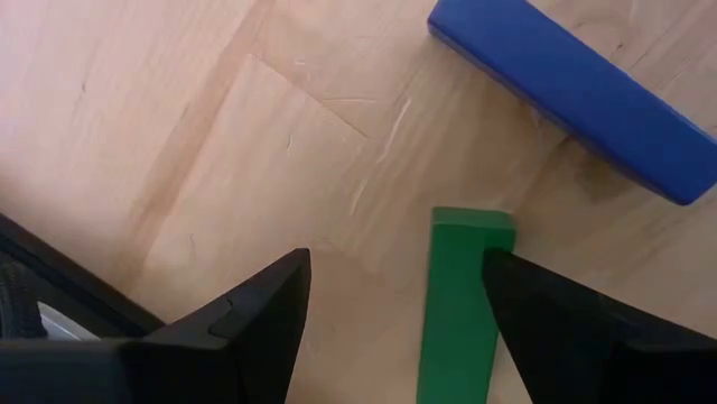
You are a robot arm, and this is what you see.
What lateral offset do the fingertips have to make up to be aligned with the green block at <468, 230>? right 0.021m
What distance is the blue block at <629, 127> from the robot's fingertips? 0.068m
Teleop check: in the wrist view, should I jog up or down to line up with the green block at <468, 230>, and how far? up 0.013m
